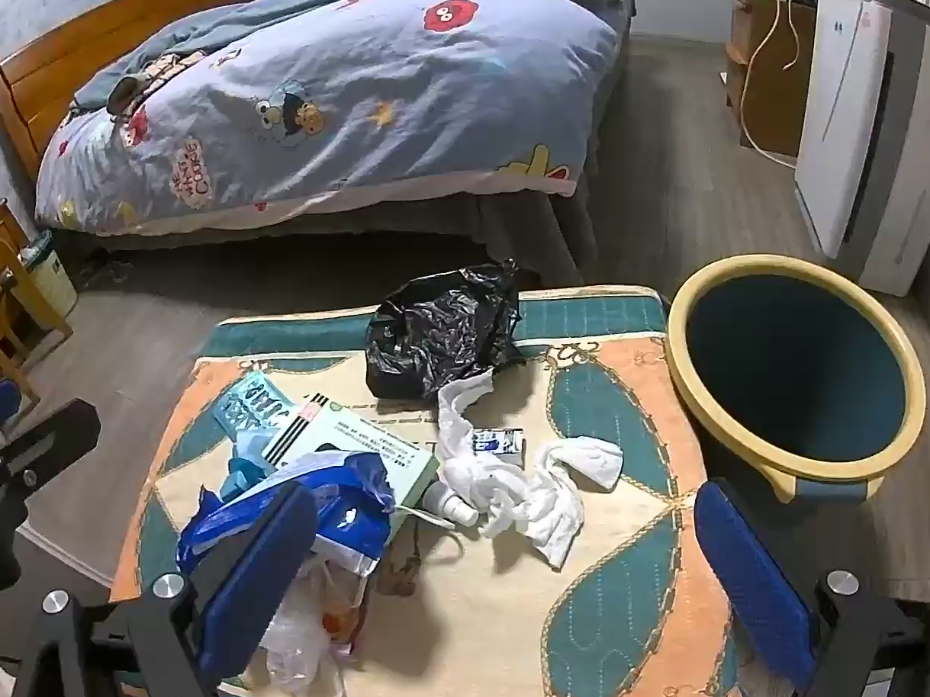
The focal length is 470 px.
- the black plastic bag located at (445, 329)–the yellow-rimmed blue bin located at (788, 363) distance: 15 inches
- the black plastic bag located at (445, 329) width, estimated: 5 inches
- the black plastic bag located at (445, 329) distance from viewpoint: 15 inches
